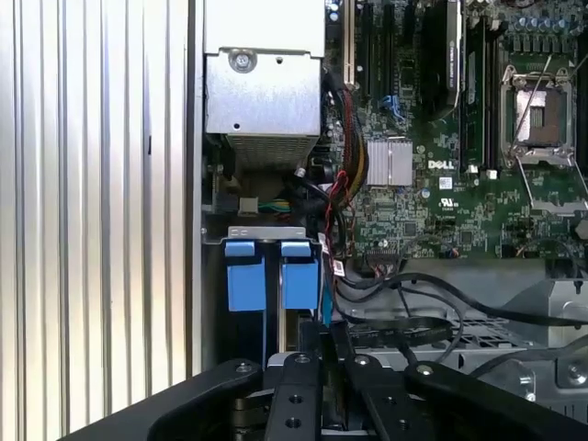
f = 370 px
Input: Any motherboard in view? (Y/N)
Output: Y
